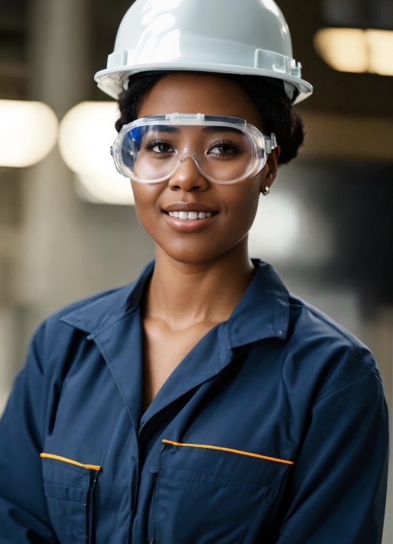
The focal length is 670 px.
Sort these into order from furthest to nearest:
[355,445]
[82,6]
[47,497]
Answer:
[82,6] → [47,497] → [355,445]

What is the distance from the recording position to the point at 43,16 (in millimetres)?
2915

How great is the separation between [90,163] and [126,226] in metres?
0.31

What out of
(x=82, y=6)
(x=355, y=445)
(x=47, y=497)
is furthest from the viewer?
(x=82, y=6)

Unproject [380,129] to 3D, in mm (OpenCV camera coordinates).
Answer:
(820, -636, 2983)

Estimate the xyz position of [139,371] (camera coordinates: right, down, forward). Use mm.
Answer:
(-121, 212, 1419)

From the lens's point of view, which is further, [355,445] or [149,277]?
[149,277]

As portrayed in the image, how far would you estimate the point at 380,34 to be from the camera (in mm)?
2966

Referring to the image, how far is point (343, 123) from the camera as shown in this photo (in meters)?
2.95

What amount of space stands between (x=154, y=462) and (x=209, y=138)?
2.14ft

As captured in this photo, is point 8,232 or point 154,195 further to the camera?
point 8,232

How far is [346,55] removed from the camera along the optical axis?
2942mm

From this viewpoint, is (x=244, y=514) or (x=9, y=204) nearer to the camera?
(x=244, y=514)

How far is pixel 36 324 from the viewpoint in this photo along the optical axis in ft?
9.60

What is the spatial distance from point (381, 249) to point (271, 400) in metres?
1.85

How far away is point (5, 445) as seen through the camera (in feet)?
5.20

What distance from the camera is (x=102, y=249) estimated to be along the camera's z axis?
294 cm

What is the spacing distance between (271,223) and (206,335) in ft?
5.30

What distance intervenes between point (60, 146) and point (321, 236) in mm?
1217

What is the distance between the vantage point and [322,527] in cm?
123

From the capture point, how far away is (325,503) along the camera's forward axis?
122 centimetres

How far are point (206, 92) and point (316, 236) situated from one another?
1686mm

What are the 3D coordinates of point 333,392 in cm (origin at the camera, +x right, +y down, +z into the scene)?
(26, 23, 126)
